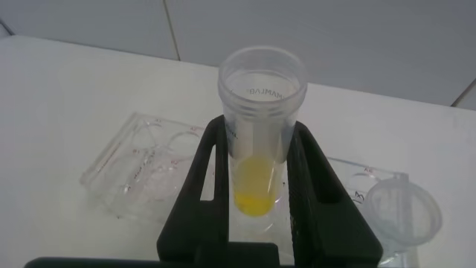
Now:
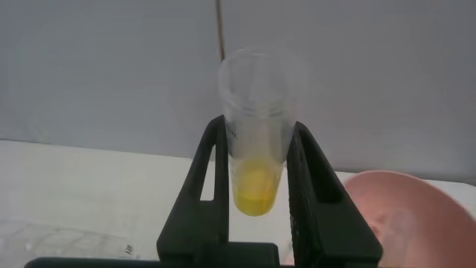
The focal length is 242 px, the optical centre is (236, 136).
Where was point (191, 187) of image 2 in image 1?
on the gripper
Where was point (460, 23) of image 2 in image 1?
out of view
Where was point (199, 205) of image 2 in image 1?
on the gripper
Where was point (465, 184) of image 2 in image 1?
out of view
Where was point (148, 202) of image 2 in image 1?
[355, 142]
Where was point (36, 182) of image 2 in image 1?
[199, 102]
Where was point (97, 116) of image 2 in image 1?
[294, 23]
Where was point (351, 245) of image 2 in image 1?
on the gripper
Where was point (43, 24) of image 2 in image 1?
out of view
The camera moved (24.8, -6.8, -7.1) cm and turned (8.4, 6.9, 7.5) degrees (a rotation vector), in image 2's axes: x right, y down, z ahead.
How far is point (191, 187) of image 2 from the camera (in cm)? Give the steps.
In image 1: it moves with the camera, so can't triangulate
Depth by eye ~ 8.5 cm
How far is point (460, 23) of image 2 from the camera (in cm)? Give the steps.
In image 1: out of view, so can't triangulate
Depth by eye ~ 22.9 cm
